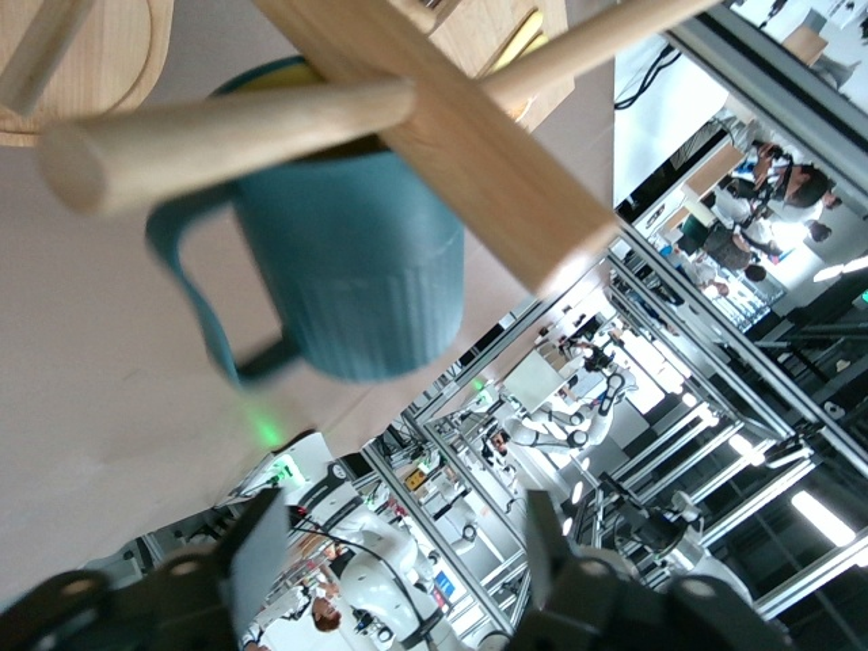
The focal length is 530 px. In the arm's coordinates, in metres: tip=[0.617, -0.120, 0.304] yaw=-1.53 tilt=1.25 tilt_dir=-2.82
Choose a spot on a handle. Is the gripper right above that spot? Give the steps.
Handle: pixel (176, 216)
Where the gripper would land: (270, 359)
Gap right in the image ≈ 0.008 m (measured parallel to the ground, though from here the point appears left of the landing spot)
Gap up in the image ≈ 0.050 m
Image right, in the arm's axes = (cos(yaw), sin(yaw)) = (cos(-1.53), sin(-1.53)) = (0.041, -0.999)
Image up, in the arm's axes = (-sin(yaw), cos(yaw)) = (0.999, 0.041)
Move = gap right × image right + gap up × image up = 0.008 × (0.041, -0.999) + 0.050 × (0.999, 0.041) = (0.050, -0.006) m
Target = tip + move = (0.617, -0.120) + (0.050, -0.006) = (0.667, -0.126) m
Distance to move = √(0.050² + (-0.006)²) = 0.050 m
Lined up (within 0.02 m)? 0.050 ≥ 0.02, so no
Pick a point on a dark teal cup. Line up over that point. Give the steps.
Dark teal cup: pixel (357, 250)
Where the gripper would land: (270, 359)
Gap right in the image ≈ 0.040 m
Gap up in the image ≈ 0.046 m
Image right, in the arm's axes = (cos(yaw), sin(yaw)) = (cos(-1.53), sin(-1.53)) = (0.041, -0.999)
Image up, in the arm's axes = (-sin(yaw), cos(yaw)) = (0.999, 0.041)
Move = gap right × image right + gap up × image up = 0.040 × (0.041, -0.999) + 0.046 × (0.999, 0.041) = (0.048, -0.038) m
Target = tip + move = (0.617, -0.120) + (0.048, -0.038) = (0.665, -0.158) m
Distance to move = √(0.048² + (-0.038)²) = 0.061 m
Lined up before moving (within 0.02 m)? 0.061 ≥ 0.02, so no
